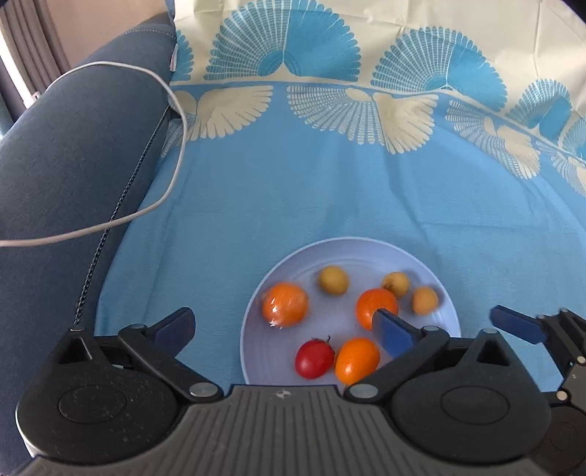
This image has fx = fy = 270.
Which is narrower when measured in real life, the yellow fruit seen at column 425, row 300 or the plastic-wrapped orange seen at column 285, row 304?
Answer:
the yellow fruit
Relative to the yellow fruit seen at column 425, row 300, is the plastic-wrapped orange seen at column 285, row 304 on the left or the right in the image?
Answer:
left
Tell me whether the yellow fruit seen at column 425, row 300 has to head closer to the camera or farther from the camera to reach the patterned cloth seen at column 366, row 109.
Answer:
farther
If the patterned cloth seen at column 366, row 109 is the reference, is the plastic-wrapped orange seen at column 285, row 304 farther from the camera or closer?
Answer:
closer
